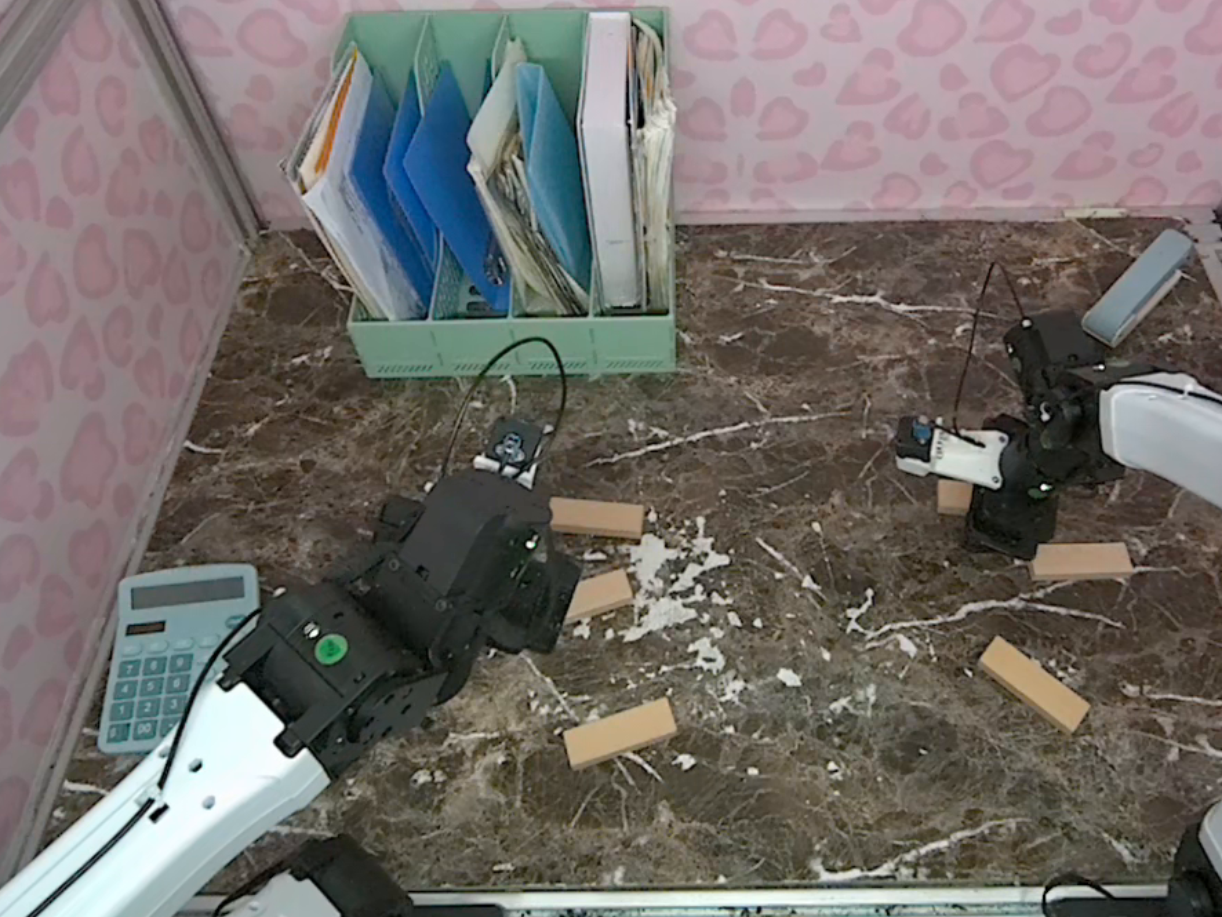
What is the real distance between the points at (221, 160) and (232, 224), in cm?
9.9
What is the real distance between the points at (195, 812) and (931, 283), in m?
0.911
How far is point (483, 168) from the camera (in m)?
0.954
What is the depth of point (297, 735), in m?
0.474
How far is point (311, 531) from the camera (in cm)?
98.4
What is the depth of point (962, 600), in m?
0.935
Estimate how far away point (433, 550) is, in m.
0.548
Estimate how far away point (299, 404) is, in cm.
107.9
